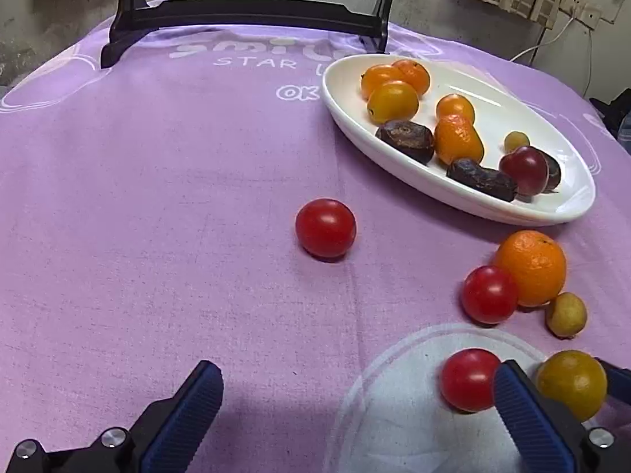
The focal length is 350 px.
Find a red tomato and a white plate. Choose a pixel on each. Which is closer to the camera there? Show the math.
Red tomato: at (325, 225), depth: about 17.0 cm
White plate: at (500, 113), depth: about 34.2 cm
Depths: 17.0 < 34.2
Closer: red tomato
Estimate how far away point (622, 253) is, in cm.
25.9
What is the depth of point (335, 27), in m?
0.38
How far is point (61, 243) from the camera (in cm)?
14.8
